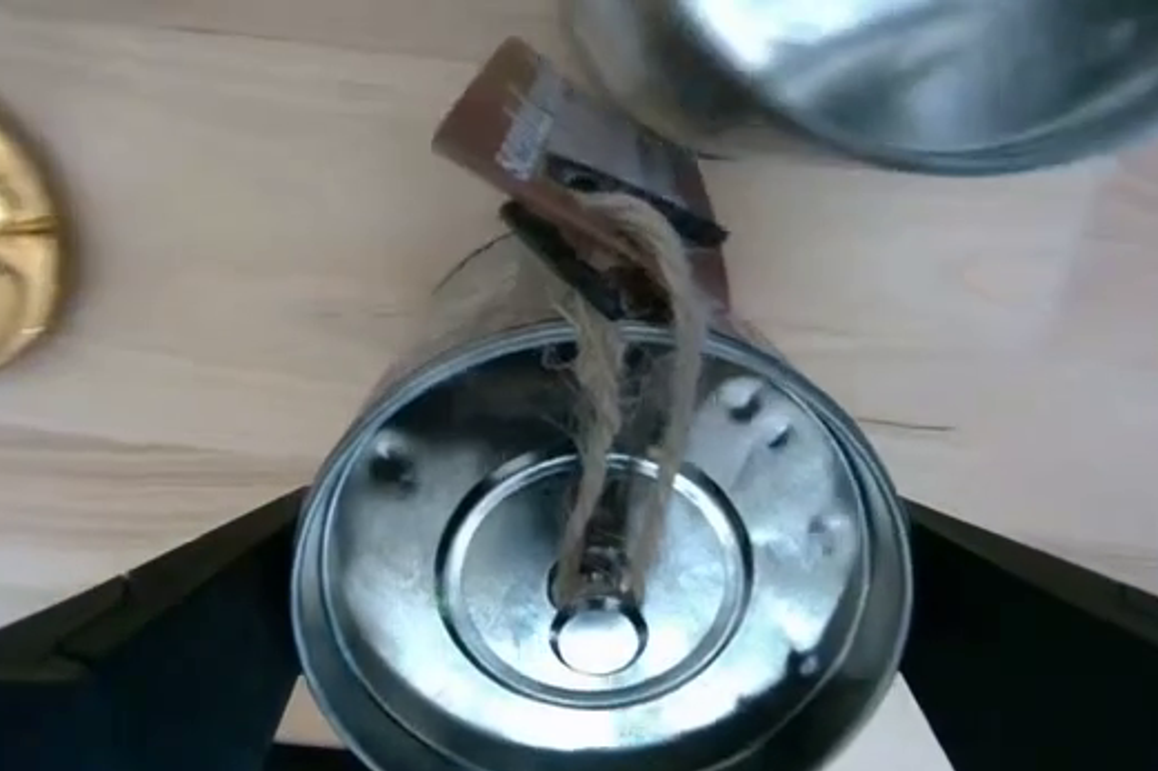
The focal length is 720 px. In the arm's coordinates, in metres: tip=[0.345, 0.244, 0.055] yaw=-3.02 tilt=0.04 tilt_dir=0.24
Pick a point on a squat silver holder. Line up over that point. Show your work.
Squat silver holder: pixel (594, 601)
Spot straight below the gripper: (603, 518)
Error right in the image ≈ -0.002 m
Error up in the image ≈ 0.002 m
Image right, in the arm's axes = (cos(yaw), sin(yaw)) = (cos(-3.02), sin(-3.02)) = (-0.993, -0.121)
Image up, in the arm's axes = (-sin(yaw), cos(yaw)) = (0.121, -0.993)
Move = error right · image right + error up · image up = -0.002 · (-0.993, -0.121) + 0.002 · (0.121, -0.993) = (0.002, -0.002) m
Target = tip + move = (0.345, 0.244) + (0.002, -0.002) = (0.347, 0.242) m
Distance to move = √(0.002² + (-0.002)²) = 0.003 m
Already lined up (within 0.02 m)? 0.003 < 0.02, so yes
